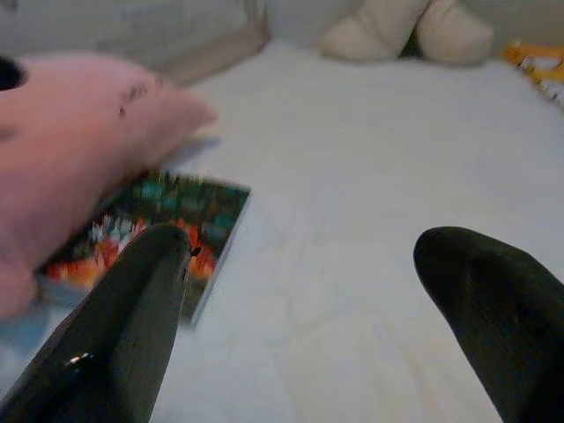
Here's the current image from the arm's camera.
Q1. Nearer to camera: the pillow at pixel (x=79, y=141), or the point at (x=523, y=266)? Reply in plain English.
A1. Comparing how far the pillow at pixel (x=79, y=141) and the point at (x=523, y=266) are from the camera, the nearer is the point at (x=523, y=266).

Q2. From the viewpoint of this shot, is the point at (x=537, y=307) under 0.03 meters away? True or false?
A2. False.

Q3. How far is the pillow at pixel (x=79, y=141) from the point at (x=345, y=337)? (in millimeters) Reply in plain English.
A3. The real-world distance between the pillow at pixel (x=79, y=141) and the point at (x=345, y=337) is approximately 302 millimeters.

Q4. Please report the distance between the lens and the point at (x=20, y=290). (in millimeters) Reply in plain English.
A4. From the viewpoint of this photo, the point at (x=20, y=290) is 277 millimeters away.

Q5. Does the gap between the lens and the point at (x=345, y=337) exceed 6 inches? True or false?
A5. True.

